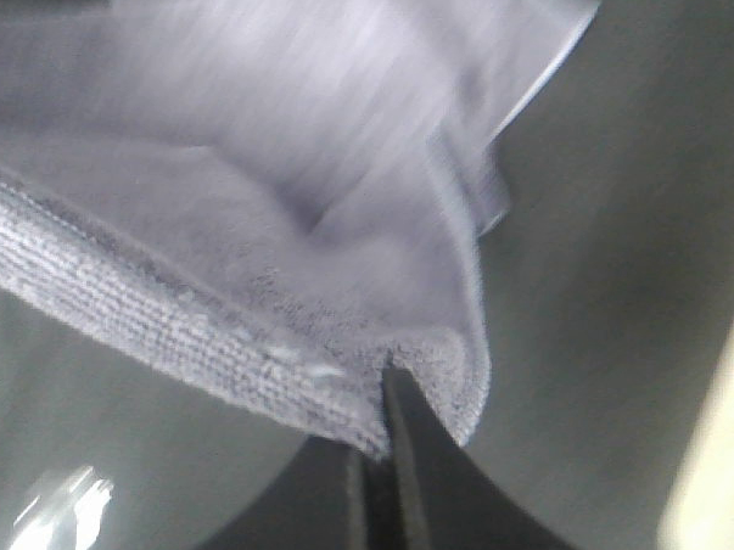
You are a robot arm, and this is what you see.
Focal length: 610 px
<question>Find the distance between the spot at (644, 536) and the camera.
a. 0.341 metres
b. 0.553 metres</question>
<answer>a. 0.341 metres</answer>
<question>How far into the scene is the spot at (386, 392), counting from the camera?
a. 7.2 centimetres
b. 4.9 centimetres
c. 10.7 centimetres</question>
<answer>c. 10.7 centimetres</answer>
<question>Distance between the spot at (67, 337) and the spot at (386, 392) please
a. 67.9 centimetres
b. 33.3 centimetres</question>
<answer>b. 33.3 centimetres</answer>
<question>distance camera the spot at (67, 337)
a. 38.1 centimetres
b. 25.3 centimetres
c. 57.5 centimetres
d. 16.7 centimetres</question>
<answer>a. 38.1 centimetres</answer>
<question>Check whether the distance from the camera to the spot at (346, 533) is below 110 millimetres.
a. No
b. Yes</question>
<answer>b. Yes</answer>
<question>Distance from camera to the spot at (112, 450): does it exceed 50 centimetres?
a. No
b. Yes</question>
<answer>a. No</answer>
